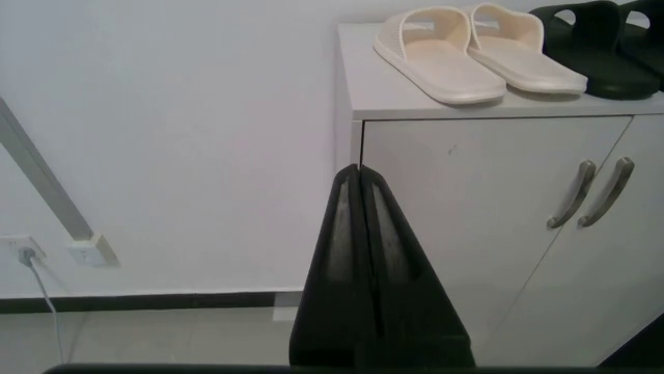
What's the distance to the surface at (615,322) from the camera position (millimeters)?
Roughly 443 mm.
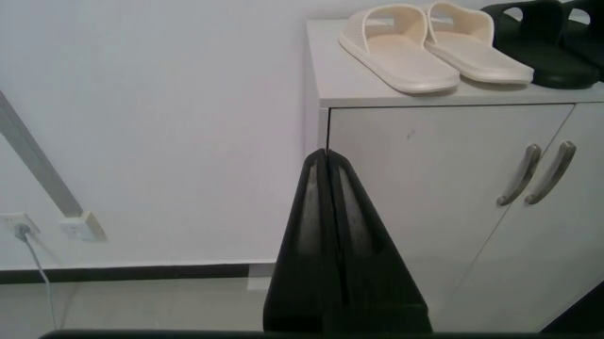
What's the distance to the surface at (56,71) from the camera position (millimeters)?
Roughly 408 mm.
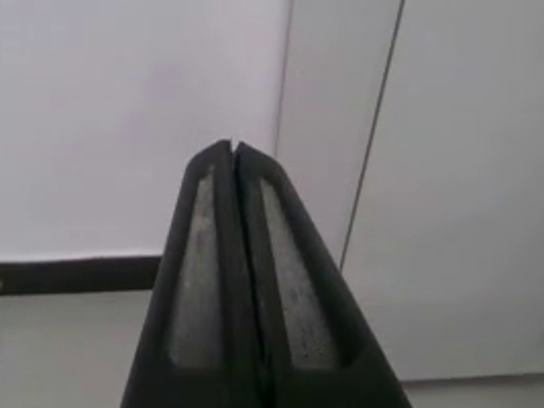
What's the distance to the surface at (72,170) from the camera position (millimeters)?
Roughly 628 mm.
